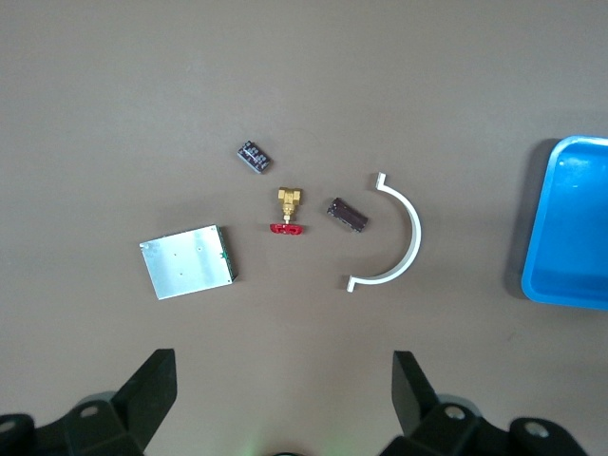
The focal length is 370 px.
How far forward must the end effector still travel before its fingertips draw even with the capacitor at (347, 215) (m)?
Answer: 0.424 m
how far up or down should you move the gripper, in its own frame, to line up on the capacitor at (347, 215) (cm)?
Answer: up by 5.2 cm
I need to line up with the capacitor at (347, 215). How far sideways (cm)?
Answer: right by 7.3 cm
